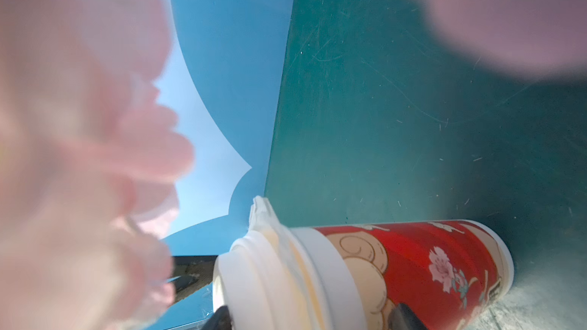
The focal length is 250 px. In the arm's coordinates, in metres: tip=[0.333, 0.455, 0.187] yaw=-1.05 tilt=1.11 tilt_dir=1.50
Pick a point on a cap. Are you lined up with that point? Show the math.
Cap: at (257, 300)
Where the gripper would land if it went straight down: (306, 329)
Offset right in the image ≈ -0.001 m
Offset up in the image ≈ 0.013 m
Image right, in the arm's axes = (cos(yaw), sin(yaw)) = (cos(-1.05), sin(-1.05)) = (0.498, -0.867)
Image up, in the arm's axes = (-sin(yaw), cos(yaw)) = (0.867, 0.498)
Move = offset right × image right + offset up × image up = -0.001 × (0.498, -0.867) + 0.013 × (0.867, 0.498) = (0.011, 0.007) m
Target = tip + move = (0.333, 0.455) + (0.011, 0.007) = (0.344, 0.462) m
Length of the move = √(0.011² + 0.007²) = 0.013 m
Lined up (within 0.02 m)? 0.013 < 0.02, so yes
